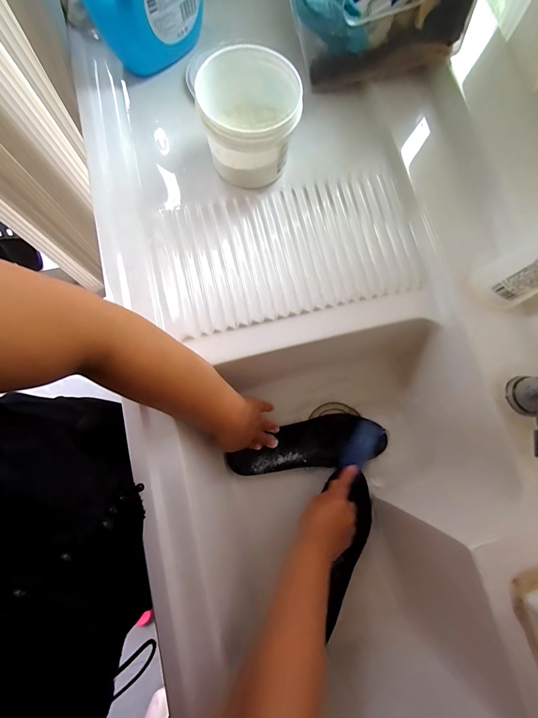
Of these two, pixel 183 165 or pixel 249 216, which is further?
pixel 183 165

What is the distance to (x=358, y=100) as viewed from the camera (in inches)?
19.97

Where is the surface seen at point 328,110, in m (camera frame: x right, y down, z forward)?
(0.097, -0.403, 0.518)

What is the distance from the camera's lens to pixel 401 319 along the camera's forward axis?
1.444 ft

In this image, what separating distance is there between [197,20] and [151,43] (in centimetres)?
7.9

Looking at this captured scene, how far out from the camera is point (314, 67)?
1.536 feet

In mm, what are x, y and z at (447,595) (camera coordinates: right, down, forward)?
(269, 356, 480)

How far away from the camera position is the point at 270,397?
1.885 feet

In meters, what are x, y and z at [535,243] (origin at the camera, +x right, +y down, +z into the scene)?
(0.275, -0.120, 0.329)

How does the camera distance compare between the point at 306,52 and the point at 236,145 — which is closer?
the point at 236,145

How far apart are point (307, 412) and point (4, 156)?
2.635ft

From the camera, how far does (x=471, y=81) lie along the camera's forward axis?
1.763 feet

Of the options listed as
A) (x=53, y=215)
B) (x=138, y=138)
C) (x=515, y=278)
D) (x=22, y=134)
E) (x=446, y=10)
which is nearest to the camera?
(x=515, y=278)

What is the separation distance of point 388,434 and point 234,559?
0.327 meters

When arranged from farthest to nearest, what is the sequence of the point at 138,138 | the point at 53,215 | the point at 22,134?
the point at 53,215 > the point at 22,134 > the point at 138,138

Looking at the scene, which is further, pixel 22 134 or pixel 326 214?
pixel 22 134

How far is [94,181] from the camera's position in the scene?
567mm

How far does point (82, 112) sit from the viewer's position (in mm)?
495

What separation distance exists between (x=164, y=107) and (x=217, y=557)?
69.7cm

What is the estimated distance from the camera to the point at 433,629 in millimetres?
451

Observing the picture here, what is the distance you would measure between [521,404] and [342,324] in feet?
0.775

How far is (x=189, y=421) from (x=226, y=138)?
0.339 meters

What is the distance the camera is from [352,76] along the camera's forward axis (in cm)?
48.2
